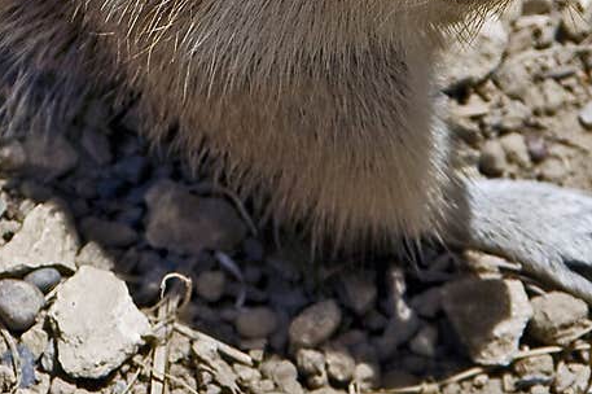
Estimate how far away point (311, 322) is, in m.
3.656
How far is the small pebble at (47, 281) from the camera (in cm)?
351.2
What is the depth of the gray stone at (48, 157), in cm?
367.6
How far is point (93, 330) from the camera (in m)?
3.457
